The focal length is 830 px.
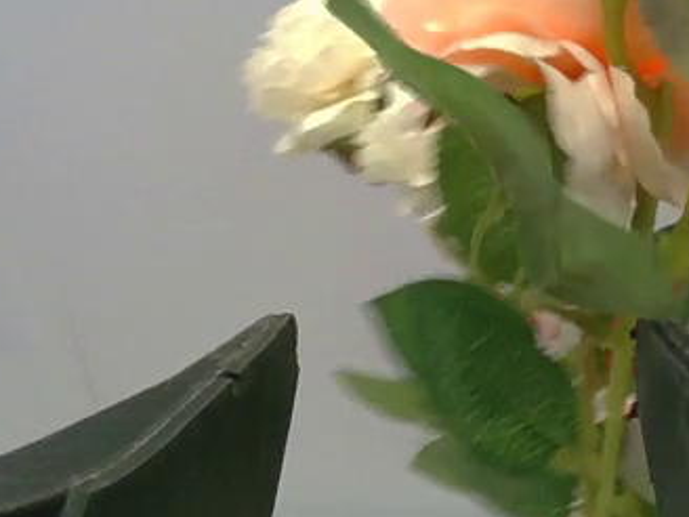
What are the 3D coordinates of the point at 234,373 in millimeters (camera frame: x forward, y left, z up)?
(116, 14, -15)

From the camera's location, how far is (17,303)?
721 mm

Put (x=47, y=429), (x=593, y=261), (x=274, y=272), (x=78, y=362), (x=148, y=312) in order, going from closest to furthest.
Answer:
(x=593, y=261)
(x=274, y=272)
(x=148, y=312)
(x=78, y=362)
(x=47, y=429)

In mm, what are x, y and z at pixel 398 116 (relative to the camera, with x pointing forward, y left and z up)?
(249, -16, 43)

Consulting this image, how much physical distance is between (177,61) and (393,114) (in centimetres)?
34.2

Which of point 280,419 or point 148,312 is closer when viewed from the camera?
point 280,419

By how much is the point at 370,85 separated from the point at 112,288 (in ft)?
1.51

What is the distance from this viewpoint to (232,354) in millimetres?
124

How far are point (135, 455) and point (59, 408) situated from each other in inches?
28.83

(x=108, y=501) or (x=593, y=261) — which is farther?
(x=593, y=261)

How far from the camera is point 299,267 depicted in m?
0.62

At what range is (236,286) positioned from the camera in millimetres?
644

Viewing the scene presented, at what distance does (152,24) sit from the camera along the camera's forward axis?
0.55m

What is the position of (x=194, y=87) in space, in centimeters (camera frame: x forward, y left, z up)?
(56.3, 9.8, 11.4)

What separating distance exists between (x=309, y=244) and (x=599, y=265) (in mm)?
468

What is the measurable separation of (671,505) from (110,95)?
53.3 centimetres

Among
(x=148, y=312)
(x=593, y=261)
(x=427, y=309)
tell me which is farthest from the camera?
(x=148, y=312)

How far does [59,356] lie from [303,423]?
21.5 centimetres

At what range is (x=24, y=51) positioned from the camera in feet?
1.93

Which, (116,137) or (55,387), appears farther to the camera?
(55,387)

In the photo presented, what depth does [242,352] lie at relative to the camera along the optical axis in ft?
0.41

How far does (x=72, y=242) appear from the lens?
667 mm

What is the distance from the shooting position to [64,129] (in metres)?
0.61
